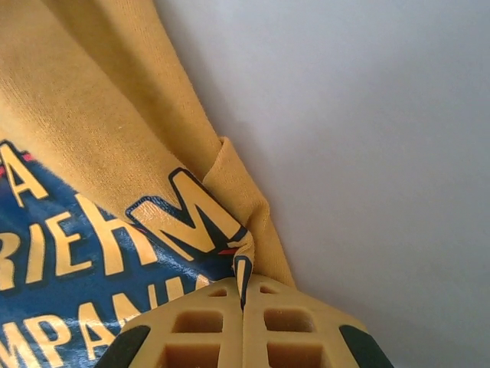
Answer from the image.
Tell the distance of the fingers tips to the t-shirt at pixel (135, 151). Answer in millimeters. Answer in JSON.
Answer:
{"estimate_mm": 53}
